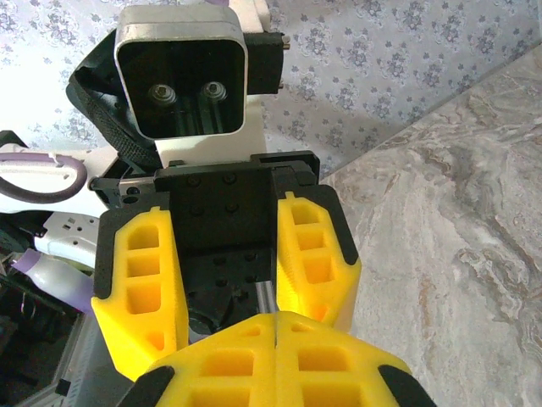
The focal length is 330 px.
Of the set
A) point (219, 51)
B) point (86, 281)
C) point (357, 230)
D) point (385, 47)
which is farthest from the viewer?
point (86, 281)

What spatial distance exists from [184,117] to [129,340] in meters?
0.08

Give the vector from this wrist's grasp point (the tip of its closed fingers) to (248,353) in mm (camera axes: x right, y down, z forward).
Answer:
(-6, -3, -22)

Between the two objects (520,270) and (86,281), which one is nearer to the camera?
(520,270)

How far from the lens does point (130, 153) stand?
22.4 centimetres

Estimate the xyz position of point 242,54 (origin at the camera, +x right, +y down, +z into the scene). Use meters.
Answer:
(-0.010, -0.053, 0.116)

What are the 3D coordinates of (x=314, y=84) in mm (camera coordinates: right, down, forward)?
(84, -237, 654)

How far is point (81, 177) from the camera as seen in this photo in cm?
29.4

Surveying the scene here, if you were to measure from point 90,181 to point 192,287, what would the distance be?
0.589ft

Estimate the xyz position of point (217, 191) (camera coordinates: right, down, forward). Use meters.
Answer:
(-0.025, -0.006, 0.152)

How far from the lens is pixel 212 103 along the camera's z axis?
131 mm

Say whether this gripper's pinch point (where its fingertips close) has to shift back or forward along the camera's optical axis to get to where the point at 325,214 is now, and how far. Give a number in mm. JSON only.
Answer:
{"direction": "forward", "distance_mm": 42}

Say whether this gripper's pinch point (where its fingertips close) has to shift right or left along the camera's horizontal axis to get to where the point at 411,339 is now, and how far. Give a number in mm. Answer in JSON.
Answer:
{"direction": "right", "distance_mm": 166}

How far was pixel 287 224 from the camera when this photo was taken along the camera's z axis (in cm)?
13.0

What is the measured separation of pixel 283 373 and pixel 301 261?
0.194 ft

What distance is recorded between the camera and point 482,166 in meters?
0.50

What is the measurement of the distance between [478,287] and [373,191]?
0.811 feet

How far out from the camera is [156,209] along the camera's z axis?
0.13 metres

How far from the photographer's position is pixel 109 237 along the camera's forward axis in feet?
0.39

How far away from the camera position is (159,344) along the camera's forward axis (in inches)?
3.86

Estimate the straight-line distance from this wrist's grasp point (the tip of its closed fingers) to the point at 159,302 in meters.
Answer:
0.04

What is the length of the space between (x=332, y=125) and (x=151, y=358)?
67.3 centimetres

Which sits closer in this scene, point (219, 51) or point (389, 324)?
point (219, 51)

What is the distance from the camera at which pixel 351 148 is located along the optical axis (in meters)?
0.75

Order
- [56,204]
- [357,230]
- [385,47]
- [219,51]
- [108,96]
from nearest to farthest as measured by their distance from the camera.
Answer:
[219,51] → [108,96] → [56,204] → [357,230] → [385,47]

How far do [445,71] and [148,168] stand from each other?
677mm

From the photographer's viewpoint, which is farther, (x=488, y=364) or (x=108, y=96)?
(x=488, y=364)
